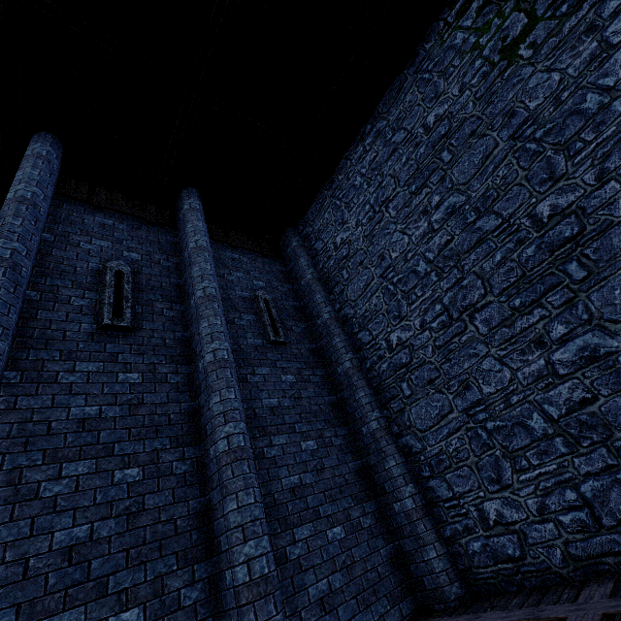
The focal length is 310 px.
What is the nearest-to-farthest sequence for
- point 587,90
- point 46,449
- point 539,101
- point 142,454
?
point 46,449 < point 142,454 < point 587,90 < point 539,101

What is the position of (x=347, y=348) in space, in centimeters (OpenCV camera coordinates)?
(93, 95, 770)

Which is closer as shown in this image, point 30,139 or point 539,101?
point 539,101

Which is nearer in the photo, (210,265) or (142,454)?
(142,454)

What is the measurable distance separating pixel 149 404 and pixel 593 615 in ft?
19.6

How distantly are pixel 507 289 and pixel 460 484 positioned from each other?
11.4 ft

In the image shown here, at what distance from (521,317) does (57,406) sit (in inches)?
279

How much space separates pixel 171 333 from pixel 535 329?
20.9 feet

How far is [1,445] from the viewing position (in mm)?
3725

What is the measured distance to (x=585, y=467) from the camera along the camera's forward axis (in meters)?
4.23

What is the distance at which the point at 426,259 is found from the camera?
21.6 feet

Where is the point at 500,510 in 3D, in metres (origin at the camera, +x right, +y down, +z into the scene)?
(3.00, 3.17, 4.92)

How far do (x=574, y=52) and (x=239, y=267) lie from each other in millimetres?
7836

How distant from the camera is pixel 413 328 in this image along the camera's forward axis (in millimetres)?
6570

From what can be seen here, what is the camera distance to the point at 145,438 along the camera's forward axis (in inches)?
183

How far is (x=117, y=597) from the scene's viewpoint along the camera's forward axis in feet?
11.4

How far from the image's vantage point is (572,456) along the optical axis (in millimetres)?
4340

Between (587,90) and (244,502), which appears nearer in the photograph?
(244,502)

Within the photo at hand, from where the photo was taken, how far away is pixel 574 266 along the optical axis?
4621 mm

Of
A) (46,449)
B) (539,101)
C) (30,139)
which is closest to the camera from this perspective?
(46,449)

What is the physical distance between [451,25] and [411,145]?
102 inches

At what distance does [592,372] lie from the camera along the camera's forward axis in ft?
14.1

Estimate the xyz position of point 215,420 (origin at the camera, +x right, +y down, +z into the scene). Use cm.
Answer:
(-144, 168, 473)
